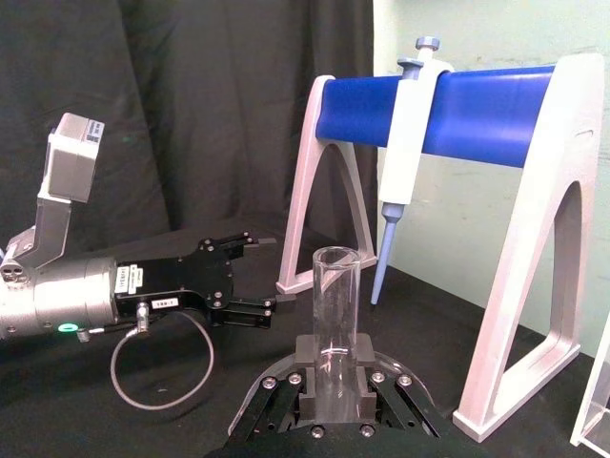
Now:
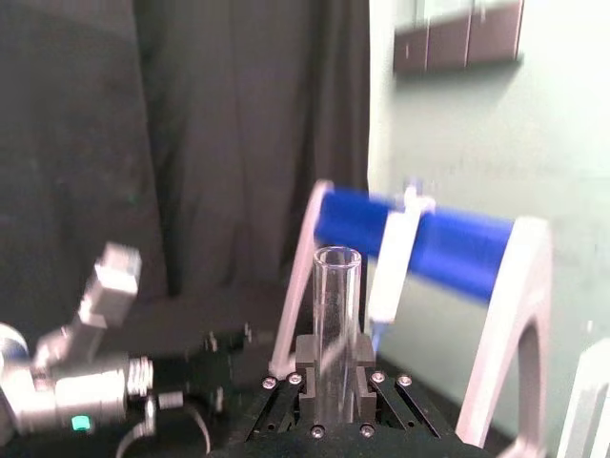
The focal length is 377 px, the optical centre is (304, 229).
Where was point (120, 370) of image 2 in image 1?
[105, 273]
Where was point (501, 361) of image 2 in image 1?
[540, 227]
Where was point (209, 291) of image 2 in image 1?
[212, 223]
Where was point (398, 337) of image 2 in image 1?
[413, 263]
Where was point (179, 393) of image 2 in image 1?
[174, 298]
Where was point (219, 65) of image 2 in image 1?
out of view
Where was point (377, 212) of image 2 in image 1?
[386, 90]
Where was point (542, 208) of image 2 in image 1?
hidden
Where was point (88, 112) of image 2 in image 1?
[54, 22]
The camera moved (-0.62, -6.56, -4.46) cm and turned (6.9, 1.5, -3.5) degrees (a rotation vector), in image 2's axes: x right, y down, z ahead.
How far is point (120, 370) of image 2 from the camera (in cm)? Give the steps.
Same point in image 1: (105, 273)
Lens distortion: small
With the camera's turn undone = (105, 273) rotated by (-6.9, -1.5, 3.5) degrees = (84, 308)
Shift in y = 308 - 370 = -62 px
Pixels from centre = 308 - 229 = 79 px
Depth = (focal length * move down - pixels from centre * move ahead) / shift = (377 * (-6.56) - 79 * (-4.46)) / (-62) = (-2473.12 - (-352.34)) / (-62) = -2120.78 / (-62) = 34.2 cm
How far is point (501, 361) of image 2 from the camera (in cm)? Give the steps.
Same point in image 1: (540, 227)
Lens distortion: small
With the camera's turn undone = (540, 227) rotated by (-6.9, -1.5, 3.5) degrees = (527, 286)
Shift in y = 286 - 361 = -75 px
Pixels from centre = 286 - 229 = 57 px
Depth = (focal length * move down - pixels from centre * move ahead) / shift = (377 * (-6.56) - 57 * (-4.46)) / (-75) = (-2473.12 - (-254.22)) / (-75) = -2218.9 / (-75) = 29.6 cm
